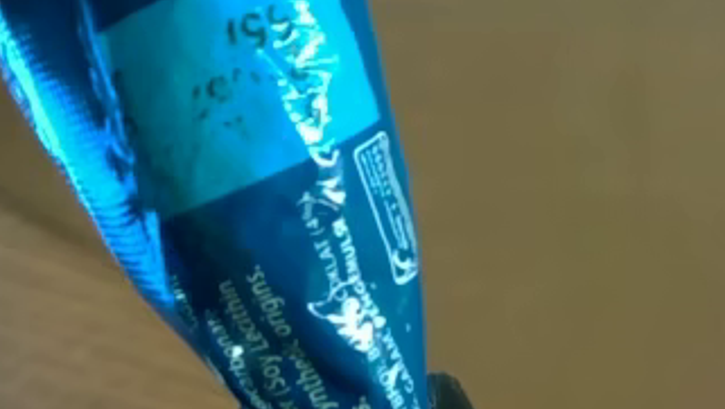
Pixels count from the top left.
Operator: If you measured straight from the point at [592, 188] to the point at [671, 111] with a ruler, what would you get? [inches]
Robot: Roughly 2.1 inches in a straight line.
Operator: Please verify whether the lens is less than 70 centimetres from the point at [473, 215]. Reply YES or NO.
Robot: YES
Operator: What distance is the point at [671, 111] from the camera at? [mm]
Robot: Depth: 246 millimetres.
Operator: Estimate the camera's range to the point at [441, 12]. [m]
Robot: Roughly 0.221 metres from the viewpoint.
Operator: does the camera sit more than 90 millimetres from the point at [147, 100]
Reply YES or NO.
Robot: NO
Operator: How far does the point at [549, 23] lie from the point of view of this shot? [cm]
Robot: 21.9 centimetres, roughly.
